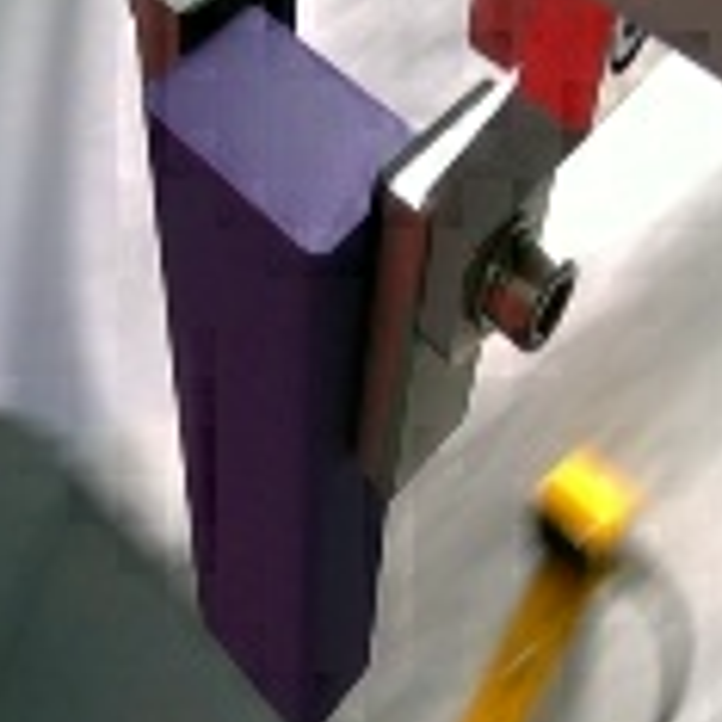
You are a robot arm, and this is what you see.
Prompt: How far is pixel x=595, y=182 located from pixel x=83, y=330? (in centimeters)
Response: Approximately 41.9 cm.

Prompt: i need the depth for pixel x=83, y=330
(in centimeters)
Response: Approximately 80.5 cm.

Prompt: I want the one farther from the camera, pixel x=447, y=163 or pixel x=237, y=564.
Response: Pixel x=237, y=564.

